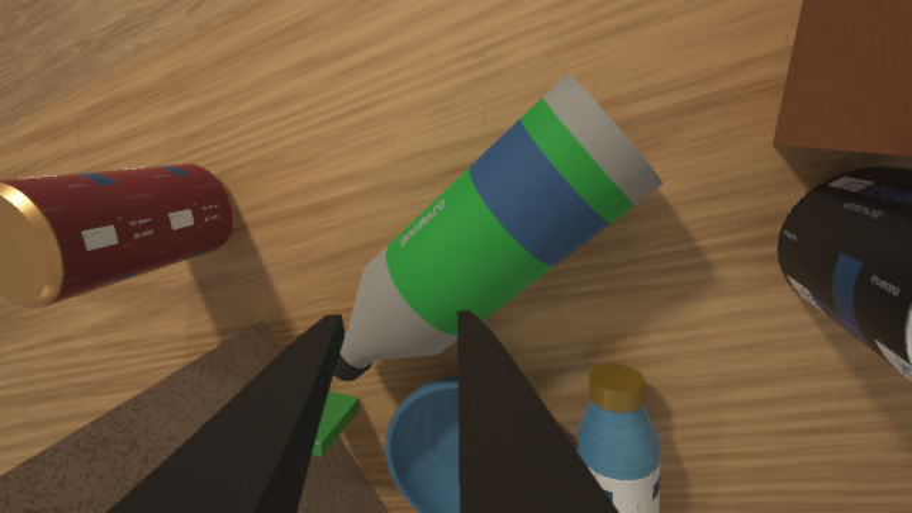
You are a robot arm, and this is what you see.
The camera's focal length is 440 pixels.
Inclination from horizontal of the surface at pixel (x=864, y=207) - 90 degrees
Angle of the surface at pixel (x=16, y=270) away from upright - 90 degrees
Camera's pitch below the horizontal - 68 degrees
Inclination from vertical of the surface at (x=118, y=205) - 0 degrees
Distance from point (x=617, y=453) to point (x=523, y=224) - 14 centimeters
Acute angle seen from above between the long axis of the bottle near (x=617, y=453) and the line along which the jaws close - 86 degrees
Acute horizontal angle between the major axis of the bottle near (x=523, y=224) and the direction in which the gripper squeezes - 41 degrees
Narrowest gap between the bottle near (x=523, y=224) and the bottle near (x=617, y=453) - 7 centimeters
